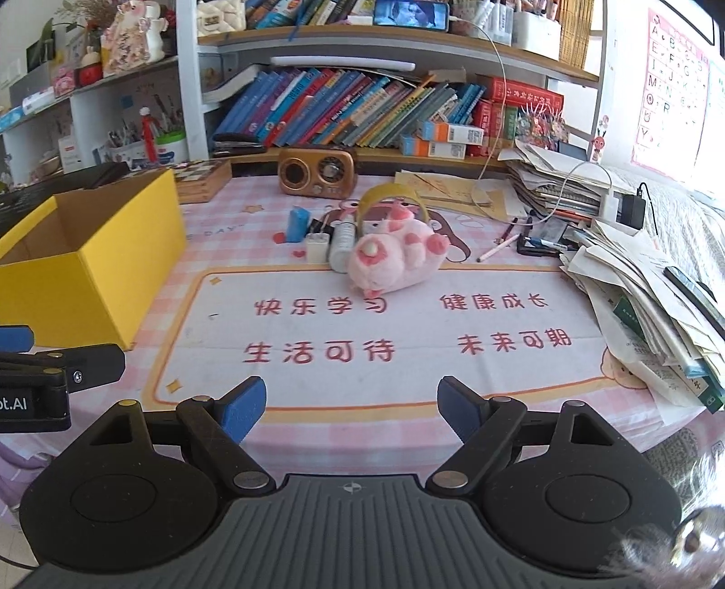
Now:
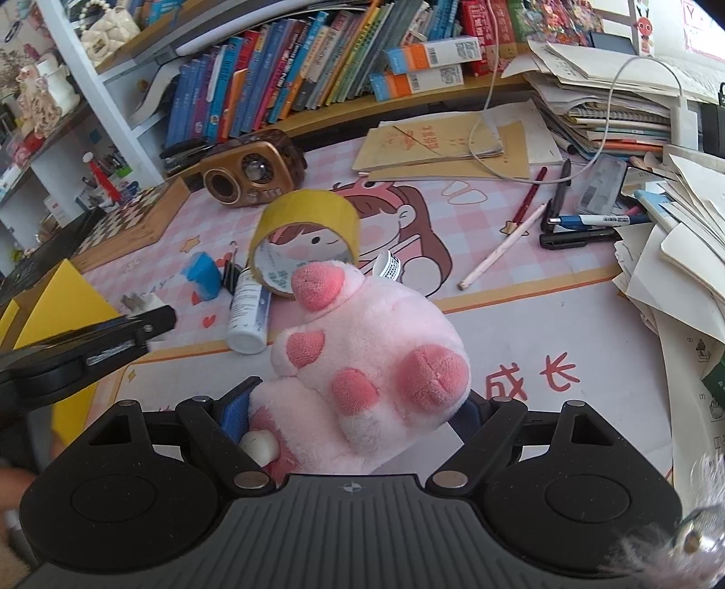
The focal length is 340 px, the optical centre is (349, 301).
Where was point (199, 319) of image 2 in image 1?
[288, 251]
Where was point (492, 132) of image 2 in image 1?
[484, 193]
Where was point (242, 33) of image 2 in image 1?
[322, 68]
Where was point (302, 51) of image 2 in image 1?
[360, 100]
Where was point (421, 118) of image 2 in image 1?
[432, 174]
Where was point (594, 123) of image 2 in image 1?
[550, 198]
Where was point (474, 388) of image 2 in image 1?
[496, 300]
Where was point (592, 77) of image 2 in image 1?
[555, 170]
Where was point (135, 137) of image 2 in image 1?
[203, 112]
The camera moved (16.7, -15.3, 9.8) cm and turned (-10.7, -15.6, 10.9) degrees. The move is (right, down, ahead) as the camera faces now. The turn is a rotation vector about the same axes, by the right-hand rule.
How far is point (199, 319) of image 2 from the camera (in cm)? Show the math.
Same point in image 1: (288, 251)
Lens distortion: too large to triangulate
Depth: about 31.3 cm
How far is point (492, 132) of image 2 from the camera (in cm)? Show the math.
Same point in image 1: (484, 193)
Lens distortion: too large to triangulate
Depth: about 35.2 cm
